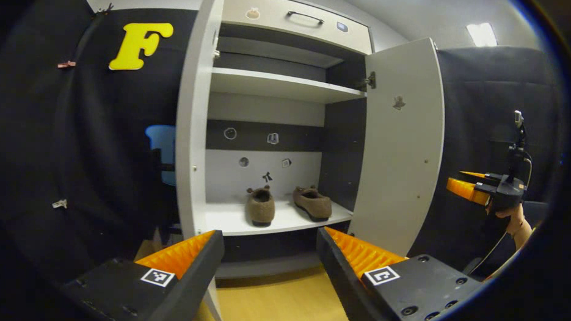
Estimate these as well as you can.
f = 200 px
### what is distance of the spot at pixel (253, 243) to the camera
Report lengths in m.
Approx. 0.703 metres

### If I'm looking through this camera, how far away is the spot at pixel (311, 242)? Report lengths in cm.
Approx. 74.0 centimetres

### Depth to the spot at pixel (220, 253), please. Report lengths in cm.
Approx. 13.6 centimetres

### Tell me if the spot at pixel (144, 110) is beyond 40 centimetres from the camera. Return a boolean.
True

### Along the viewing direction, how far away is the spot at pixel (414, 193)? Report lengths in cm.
Approx. 41.0 centimetres

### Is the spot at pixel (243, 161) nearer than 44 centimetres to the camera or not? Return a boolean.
False

